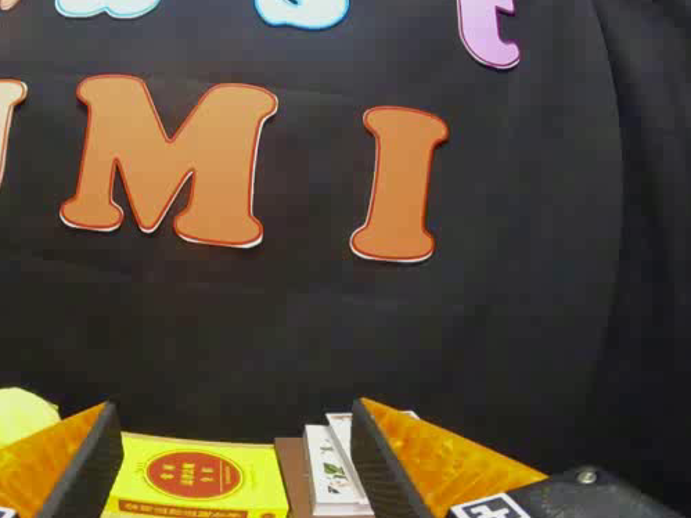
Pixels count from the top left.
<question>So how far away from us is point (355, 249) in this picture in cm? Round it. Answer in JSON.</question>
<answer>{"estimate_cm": 80}</answer>
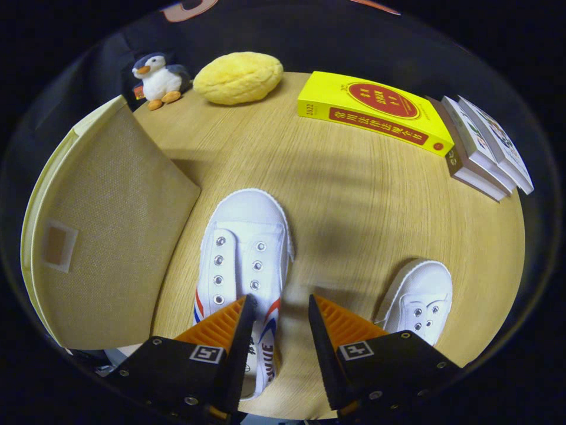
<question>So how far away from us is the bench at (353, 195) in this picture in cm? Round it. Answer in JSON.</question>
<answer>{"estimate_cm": 22}</answer>
